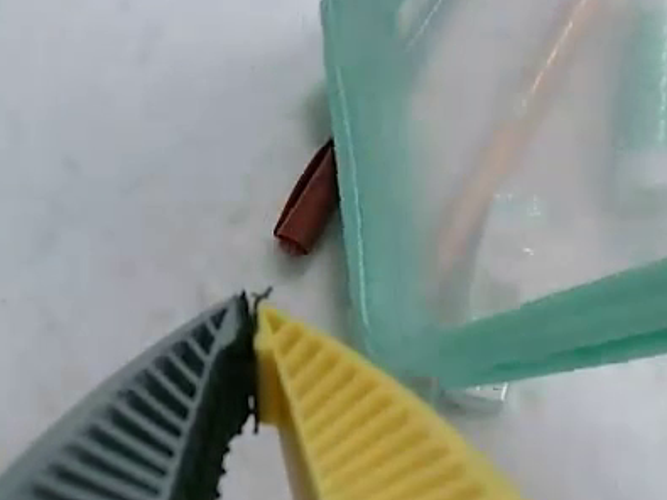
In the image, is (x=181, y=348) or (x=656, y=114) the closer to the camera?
(x=181, y=348)

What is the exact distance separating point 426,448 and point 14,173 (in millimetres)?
208

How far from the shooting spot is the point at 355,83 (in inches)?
9.73

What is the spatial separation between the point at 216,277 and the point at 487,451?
0.303 ft

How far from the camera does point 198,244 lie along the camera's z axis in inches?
9.42

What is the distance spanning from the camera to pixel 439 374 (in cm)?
19.4

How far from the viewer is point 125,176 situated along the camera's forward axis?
9.96 inches

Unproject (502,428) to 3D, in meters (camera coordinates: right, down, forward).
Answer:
(0.044, 0.046, 0.206)

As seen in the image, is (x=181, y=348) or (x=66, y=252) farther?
(x=66, y=252)

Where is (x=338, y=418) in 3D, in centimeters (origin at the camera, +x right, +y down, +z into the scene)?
(0.1, 2.3, 10.5)

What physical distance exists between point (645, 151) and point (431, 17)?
0.271 ft

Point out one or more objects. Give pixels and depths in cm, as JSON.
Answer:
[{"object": "orange pencil", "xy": [527, 119], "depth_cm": 23.8}]

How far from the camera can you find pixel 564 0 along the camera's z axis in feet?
0.835

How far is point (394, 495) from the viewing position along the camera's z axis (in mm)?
91

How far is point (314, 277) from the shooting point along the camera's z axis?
0.754 feet

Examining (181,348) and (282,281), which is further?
(282,281)

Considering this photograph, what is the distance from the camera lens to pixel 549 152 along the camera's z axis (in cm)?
23.3

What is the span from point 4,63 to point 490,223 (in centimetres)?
18.9
